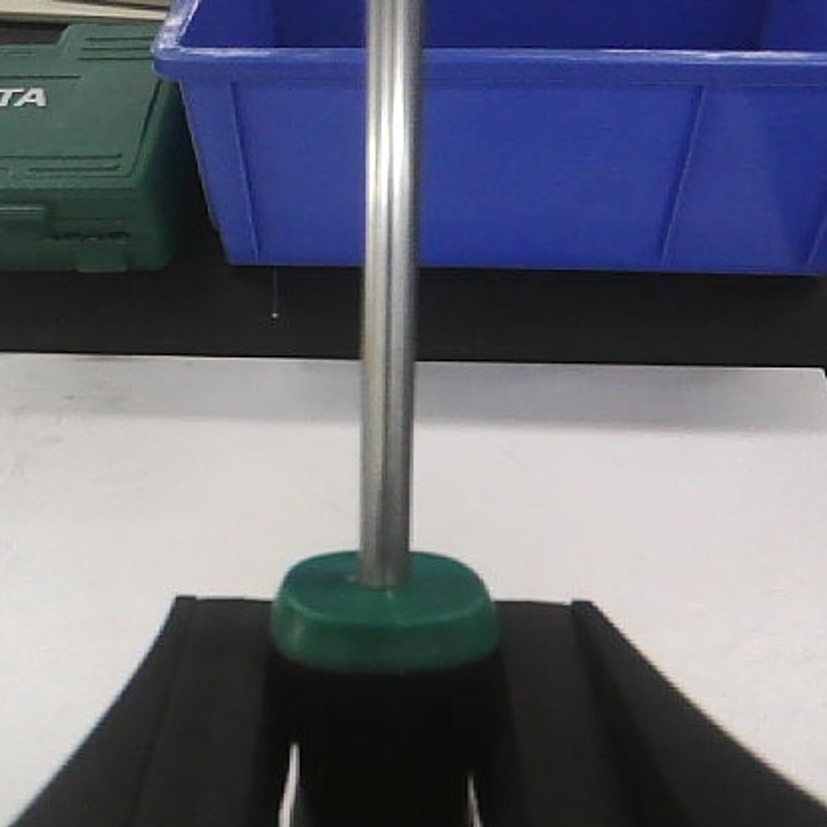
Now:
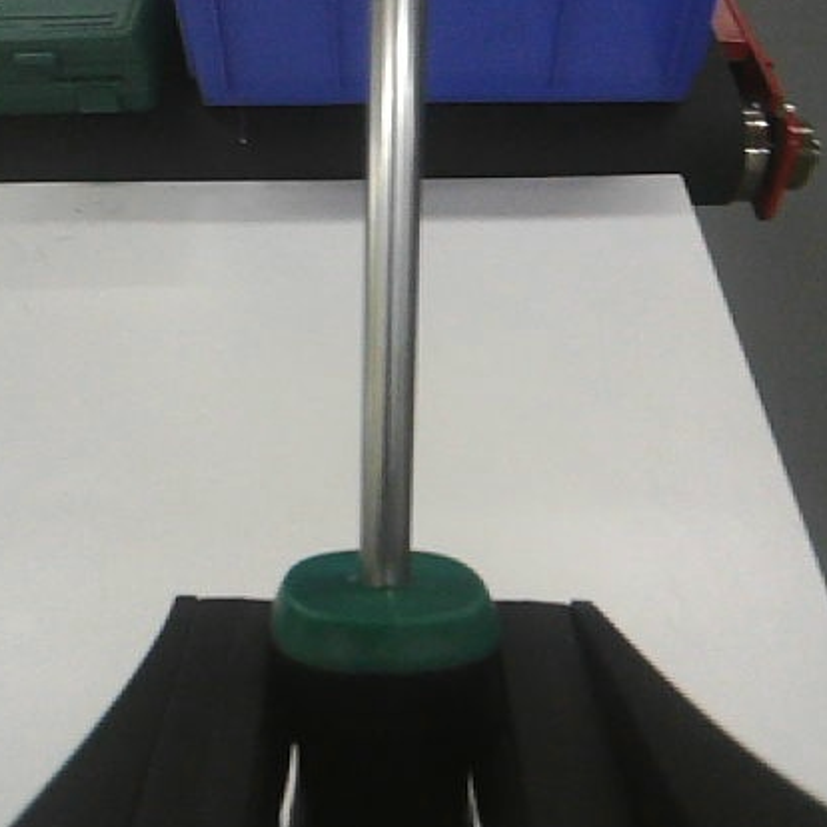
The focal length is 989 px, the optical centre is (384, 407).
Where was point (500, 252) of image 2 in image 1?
[597, 479]
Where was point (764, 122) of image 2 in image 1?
out of view
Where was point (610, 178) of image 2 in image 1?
[732, 370]
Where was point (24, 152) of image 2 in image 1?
[9, 317]
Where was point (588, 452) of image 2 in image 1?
hidden
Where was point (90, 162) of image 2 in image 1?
[88, 331]
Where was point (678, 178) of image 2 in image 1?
[818, 373]
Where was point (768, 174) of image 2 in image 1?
out of view
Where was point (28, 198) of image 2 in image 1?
[11, 377]
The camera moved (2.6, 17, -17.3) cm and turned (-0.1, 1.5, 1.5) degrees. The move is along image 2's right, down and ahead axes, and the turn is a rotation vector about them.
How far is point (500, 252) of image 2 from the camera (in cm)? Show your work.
Same point in image 1: (597, 479)
Lens distortion: small
Without the rotation = (597, 479) rotated by (0.1, -1.5, -1.5) degrees = (572, 472)
Parallax in y = 472 - 252 = 220 px
Pixels from centre = 472 - 407 = 65 px
Depth = (focal length * move down - pixels from centre * move ahead) / parallax = (989 * 17 - 65 * (-17.3)) / 220 = (16813 - (-1124.5)) / 220 = 17937.5 / 220 = 81.5 cm
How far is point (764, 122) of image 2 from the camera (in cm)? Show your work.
Same point in image 1: out of view, so can't triangulate
Depth by eye: about 89.5 cm
